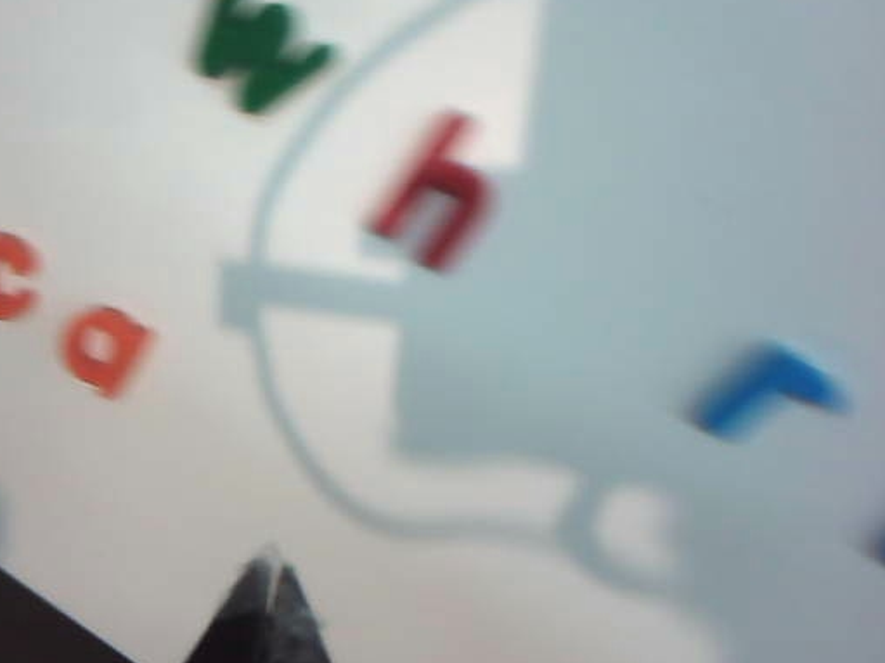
Q: How far apart are the fingertips and the dark red letter near [435, 172]? Measure in cm. Format: JSON
A: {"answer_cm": 9.9}
